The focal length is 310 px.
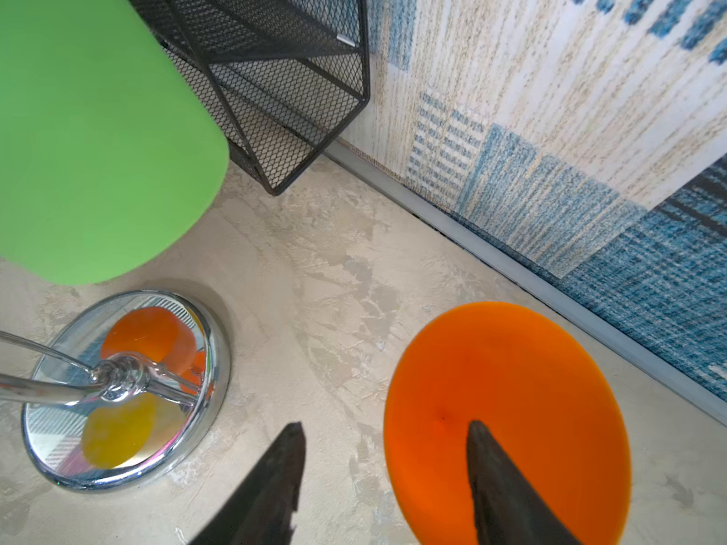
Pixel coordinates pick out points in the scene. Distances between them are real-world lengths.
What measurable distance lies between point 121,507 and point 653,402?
439 mm

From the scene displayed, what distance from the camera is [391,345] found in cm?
27.9

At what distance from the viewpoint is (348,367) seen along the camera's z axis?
10.75 inches

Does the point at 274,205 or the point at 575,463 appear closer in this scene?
the point at 575,463

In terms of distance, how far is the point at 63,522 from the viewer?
24.0 centimetres

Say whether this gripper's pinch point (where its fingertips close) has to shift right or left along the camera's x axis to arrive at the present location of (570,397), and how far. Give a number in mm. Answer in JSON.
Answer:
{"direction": "right", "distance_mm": 72}

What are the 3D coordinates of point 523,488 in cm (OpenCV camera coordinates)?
(3.6, 4.6, 6.7)

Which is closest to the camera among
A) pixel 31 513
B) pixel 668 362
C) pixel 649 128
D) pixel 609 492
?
pixel 609 492

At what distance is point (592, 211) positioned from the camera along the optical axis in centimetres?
23.6

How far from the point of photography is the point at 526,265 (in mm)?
325

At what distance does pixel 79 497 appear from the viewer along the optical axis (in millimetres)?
245

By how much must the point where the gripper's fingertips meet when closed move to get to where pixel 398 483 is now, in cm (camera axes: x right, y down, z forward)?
(0.4, 1.4, 0.5)

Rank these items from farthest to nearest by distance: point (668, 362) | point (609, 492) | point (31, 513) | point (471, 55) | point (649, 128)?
point (668, 362), point (31, 513), point (471, 55), point (649, 128), point (609, 492)

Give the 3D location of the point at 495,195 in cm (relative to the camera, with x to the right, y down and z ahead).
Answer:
(12.9, -7.0, 29.0)

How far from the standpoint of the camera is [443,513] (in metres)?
0.101

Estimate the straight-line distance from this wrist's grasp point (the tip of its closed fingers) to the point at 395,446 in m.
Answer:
0.012

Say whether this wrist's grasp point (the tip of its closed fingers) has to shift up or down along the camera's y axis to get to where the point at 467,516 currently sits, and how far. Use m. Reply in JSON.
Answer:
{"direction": "down", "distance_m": 0.027}

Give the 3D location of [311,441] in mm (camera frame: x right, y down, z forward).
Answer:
(-41, 127, 253)

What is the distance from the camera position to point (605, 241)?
246 mm

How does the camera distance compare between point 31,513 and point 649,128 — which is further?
point 31,513

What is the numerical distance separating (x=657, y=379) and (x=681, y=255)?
0.123 meters

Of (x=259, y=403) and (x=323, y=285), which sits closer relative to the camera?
(x=259, y=403)

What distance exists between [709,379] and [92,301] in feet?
1.910

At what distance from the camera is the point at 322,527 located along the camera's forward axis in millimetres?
231

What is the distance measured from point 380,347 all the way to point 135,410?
7.68 inches

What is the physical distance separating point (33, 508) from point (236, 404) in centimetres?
14.9

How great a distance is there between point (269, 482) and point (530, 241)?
1.003ft
